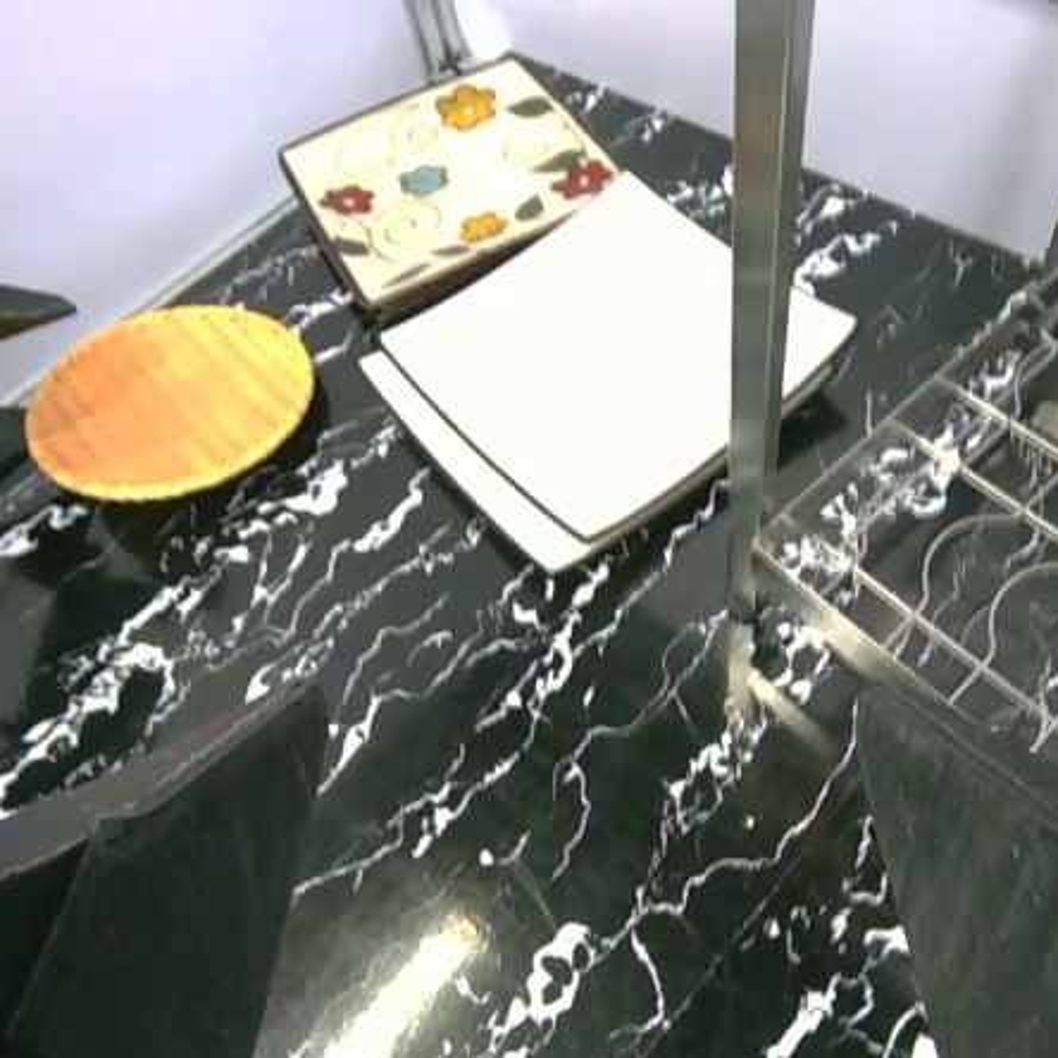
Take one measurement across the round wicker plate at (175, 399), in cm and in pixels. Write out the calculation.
Actual size ≈ 18.3 cm
Opposite edges: (27, 438), (313, 367)
Apparent size = √((313 - 27)² + (438 - 367)²) = 295 px
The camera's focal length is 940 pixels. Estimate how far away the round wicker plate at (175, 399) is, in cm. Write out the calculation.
Depth = focal length · actual size / apparent size = 940 · 18.3 / 295 = 58.3 cm
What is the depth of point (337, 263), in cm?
64.0
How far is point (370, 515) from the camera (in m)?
0.562
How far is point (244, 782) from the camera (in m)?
0.115
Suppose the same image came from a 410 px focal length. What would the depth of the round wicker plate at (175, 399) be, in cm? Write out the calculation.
Depth = focal length · actual size / apparent size = 410 · 18.3 / 295 = 25.4 cm
